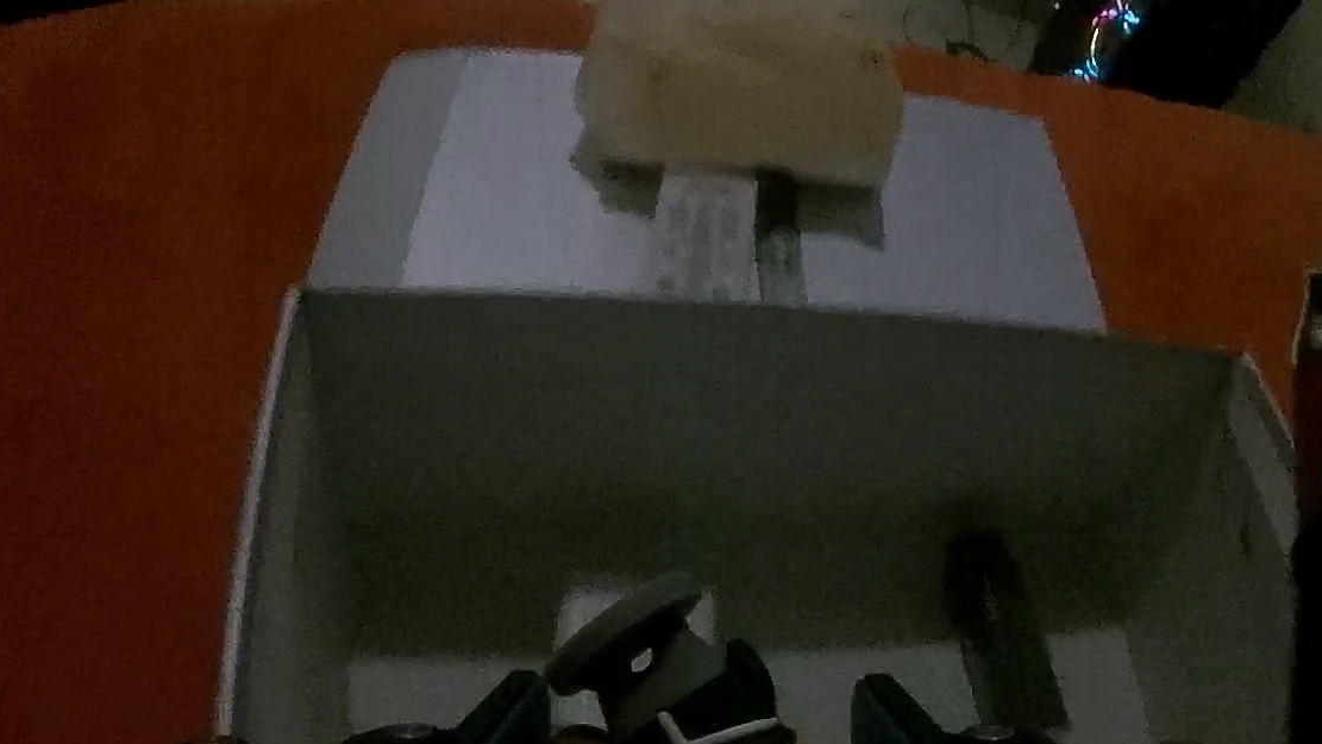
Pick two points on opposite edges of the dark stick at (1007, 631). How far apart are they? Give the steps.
Physical size ≈ 3.3 cm
Opposite edges: (959, 647), (1040, 621)
Size in pixels = √((1040 - 959)² + (647 - 621)²) = 85 px
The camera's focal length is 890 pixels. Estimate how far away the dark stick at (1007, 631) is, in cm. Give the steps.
Depth = focal length · physical size / size in pixels = 890 · 3.3 / 85 = 34.6 cm
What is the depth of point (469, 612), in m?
0.314
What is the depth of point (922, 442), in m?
0.315
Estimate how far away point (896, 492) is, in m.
0.336
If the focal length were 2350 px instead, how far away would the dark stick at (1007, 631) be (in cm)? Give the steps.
Depth = focal length · physical size / size in pixels = 2350 · 3.3 / 85 = 91.2 cm
